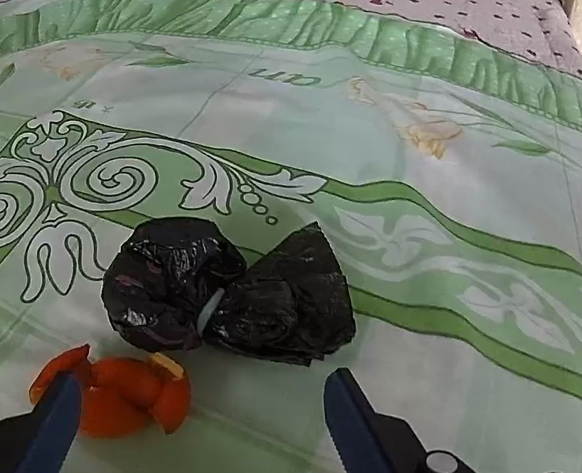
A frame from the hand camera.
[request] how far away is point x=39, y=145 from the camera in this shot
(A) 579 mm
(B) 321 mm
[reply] B
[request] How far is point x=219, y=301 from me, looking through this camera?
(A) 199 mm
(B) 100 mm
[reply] A
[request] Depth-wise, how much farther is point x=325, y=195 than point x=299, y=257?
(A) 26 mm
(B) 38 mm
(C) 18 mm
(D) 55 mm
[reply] D
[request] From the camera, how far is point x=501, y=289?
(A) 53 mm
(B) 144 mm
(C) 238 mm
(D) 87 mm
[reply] C
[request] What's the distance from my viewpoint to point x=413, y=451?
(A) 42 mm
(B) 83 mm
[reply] B
